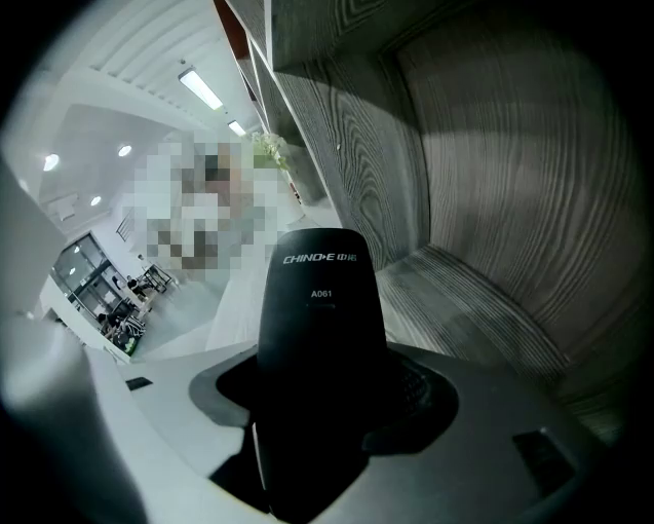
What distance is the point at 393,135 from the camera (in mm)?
133

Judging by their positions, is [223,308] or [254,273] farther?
[254,273]

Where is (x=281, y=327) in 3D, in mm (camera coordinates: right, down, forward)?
(-27, 39, 85)

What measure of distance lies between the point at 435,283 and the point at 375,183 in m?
0.142

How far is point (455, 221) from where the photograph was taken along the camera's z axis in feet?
0.534

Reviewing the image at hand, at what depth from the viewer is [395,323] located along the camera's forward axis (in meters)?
0.160

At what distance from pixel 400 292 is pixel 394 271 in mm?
38

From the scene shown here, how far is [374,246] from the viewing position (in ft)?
0.661

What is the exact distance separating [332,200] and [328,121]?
78 mm

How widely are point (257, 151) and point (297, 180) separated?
0.767ft

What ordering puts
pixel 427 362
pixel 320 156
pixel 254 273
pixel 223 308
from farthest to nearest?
pixel 254 273 > pixel 223 308 > pixel 320 156 > pixel 427 362

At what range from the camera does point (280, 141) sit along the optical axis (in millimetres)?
450

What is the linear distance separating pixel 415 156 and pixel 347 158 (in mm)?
89

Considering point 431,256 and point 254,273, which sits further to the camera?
point 254,273

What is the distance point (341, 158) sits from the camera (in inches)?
5.36

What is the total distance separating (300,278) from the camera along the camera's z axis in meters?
0.096

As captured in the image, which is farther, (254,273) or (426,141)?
(254,273)

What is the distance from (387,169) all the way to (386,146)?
0.081ft

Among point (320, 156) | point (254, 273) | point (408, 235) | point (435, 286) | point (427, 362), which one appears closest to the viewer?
point (427, 362)

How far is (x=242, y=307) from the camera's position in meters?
0.291

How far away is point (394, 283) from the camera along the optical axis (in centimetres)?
20.2

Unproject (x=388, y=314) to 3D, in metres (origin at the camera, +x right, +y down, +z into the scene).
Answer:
(0.073, 0.062, 0.172)

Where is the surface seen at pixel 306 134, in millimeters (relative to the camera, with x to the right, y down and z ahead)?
(-18, -116, 117)
